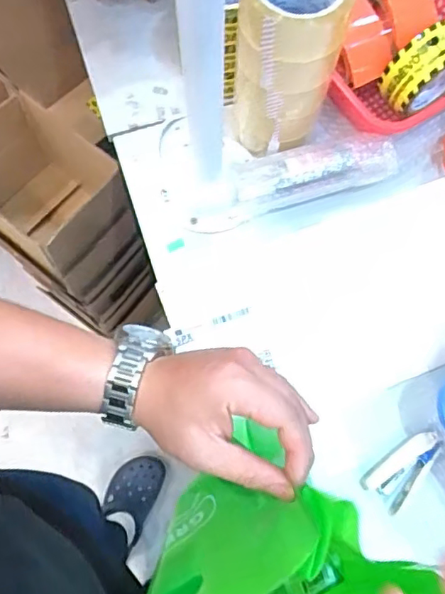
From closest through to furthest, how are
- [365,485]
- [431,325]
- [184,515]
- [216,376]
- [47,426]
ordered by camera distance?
1. [216,376]
2. [184,515]
3. [365,485]
4. [431,325]
5. [47,426]

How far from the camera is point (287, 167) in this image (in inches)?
24.57

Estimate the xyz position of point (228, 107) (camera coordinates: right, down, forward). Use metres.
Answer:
(0.007, -0.237, 0.691)

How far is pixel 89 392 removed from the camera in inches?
13.88

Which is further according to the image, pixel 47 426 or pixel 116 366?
pixel 47 426

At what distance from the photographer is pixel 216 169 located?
62.3 cm

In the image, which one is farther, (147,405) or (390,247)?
(390,247)

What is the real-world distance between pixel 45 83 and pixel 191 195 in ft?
1.636

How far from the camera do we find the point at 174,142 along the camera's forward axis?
0.678 meters

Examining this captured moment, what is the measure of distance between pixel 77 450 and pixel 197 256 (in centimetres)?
82.7

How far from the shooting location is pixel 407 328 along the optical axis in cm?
63.2

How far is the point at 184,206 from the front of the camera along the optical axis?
65.0cm

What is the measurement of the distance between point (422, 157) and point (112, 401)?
51.4 centimetres

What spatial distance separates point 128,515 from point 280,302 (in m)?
0.769

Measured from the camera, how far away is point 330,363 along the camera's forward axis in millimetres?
616

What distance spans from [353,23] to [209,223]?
0.962 feet

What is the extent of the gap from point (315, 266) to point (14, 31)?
2.054 feet

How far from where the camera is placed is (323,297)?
0.639 metres

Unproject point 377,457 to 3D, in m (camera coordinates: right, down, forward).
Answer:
(0.163, 0.168, 0.581)

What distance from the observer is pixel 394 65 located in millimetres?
614

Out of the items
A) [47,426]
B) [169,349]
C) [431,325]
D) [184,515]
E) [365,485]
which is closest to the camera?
[169,349]

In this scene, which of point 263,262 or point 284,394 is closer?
point 284,394

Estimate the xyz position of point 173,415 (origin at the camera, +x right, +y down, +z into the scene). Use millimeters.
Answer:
(-30, 72, 339)
